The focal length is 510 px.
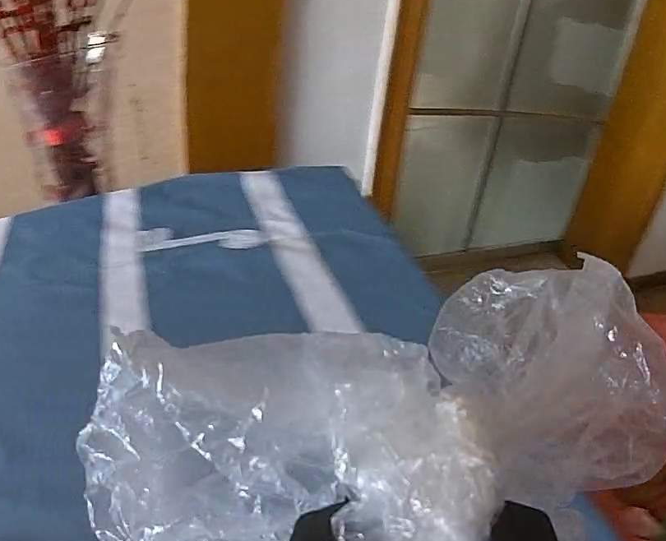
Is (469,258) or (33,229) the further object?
(469,258)

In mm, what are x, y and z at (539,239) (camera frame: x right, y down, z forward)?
(756, -129, 1763)

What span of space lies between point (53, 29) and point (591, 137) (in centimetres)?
163.8

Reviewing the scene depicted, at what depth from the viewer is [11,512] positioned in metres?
0.20

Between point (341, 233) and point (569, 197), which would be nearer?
point (341, 233)

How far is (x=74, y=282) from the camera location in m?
0.34

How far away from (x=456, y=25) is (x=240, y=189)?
0.98m

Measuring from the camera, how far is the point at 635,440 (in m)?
0.12

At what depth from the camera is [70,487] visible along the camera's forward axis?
212mm

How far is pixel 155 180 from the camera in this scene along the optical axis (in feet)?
2.81

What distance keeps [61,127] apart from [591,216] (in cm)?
165.5

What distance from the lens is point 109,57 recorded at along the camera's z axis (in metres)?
0.46

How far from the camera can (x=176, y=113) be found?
802 mm

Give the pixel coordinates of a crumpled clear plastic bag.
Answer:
(344, 435)

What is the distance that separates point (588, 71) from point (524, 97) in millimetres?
263

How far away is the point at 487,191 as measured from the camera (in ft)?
5.07

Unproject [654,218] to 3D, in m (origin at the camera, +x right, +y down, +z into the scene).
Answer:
(1.063, -0.213, 1.451)
